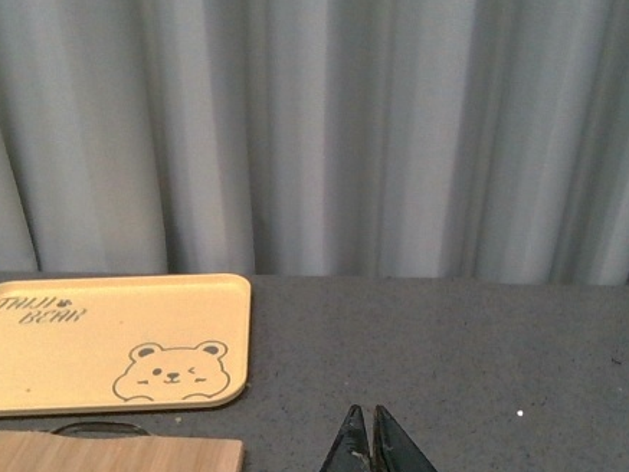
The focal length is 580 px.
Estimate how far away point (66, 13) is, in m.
0.56
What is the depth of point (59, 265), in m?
0.73
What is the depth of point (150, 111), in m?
0.65
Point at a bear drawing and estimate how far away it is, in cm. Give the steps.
Location: (167, 374)
Edges: (124, 372), (224, 370)
Span in the image = √((224 - 124)² + (372 - 370)²) = 100 px
Physical span ≈ 9.7 cm
Distance from the camera = focal length · physical span / span in the image = 580 · 9.7 / 100 = 56.3 cm
